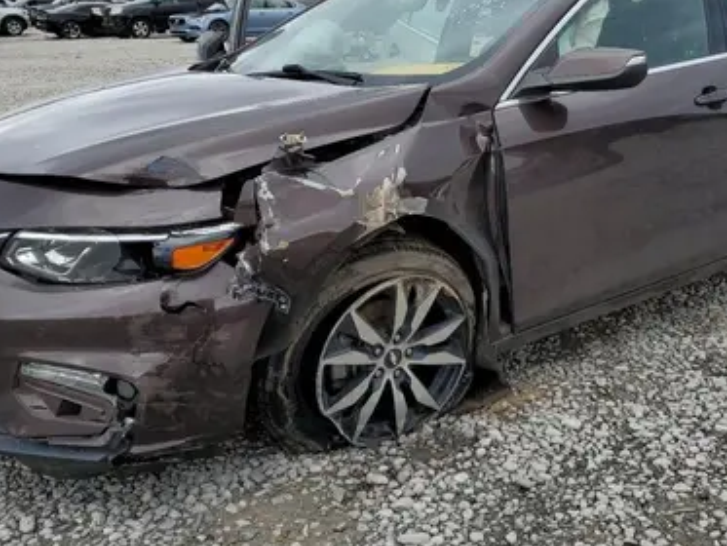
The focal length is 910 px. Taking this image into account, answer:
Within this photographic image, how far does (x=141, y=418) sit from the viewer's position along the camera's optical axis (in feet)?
8.22

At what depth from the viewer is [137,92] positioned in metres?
3.25

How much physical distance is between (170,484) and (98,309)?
72 centimetres

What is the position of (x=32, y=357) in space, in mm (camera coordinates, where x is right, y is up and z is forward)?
(-856, -217, 2451)

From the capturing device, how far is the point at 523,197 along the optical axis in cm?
295

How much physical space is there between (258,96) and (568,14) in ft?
3.68

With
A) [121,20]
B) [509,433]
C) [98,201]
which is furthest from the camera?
[121,20]

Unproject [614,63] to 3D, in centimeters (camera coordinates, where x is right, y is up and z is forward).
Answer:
(80, 67, 282)

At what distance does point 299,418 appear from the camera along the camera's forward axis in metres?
2.83

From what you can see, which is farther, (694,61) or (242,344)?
(694,61)

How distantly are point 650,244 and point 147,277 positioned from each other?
1.88m

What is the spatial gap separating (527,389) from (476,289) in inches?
21.7

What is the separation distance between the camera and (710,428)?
304cm

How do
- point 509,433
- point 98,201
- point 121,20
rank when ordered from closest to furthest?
point 98,201 < point 509,433 < point 121,20

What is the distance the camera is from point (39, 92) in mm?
13360

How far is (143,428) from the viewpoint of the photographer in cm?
252

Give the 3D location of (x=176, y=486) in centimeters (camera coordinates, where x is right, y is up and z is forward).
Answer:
(-57, -65, 287)

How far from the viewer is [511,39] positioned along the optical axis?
9.98 feet

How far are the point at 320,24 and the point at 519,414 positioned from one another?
1.84 meters

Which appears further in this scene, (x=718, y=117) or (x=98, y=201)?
(x=718, y=117)

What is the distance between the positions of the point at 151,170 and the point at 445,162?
0.88m

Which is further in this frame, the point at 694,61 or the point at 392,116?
the point at 694,61

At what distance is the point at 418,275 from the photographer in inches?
111
